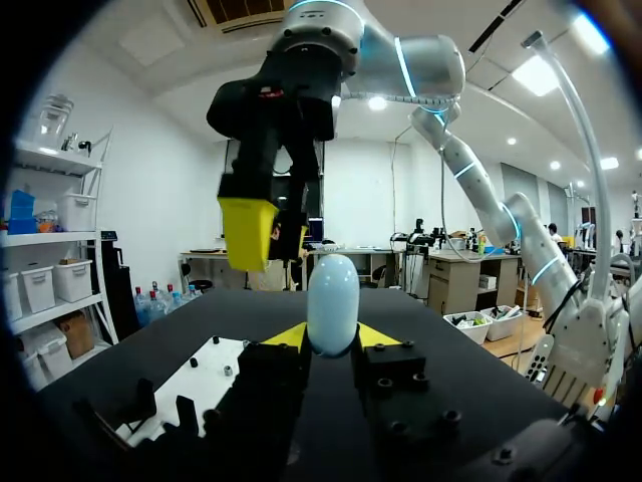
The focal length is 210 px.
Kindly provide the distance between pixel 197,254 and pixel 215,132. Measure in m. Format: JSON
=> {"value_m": 1.82}
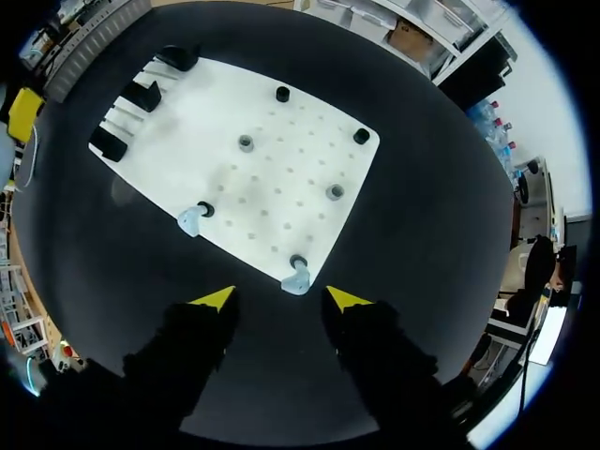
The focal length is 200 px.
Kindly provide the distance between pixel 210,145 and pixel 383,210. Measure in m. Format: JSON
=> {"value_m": 0.16}
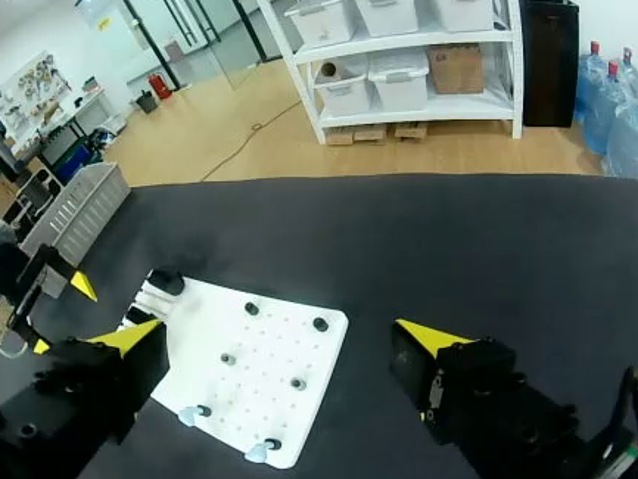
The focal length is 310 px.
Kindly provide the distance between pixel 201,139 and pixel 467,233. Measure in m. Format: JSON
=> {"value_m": 2.53}
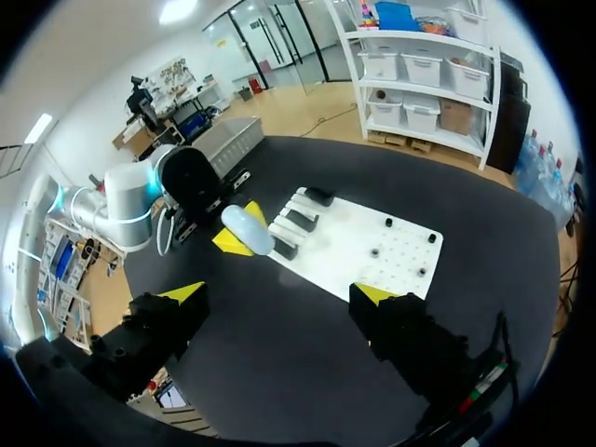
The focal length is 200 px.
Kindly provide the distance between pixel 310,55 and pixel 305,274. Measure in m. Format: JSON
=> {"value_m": 3.71}
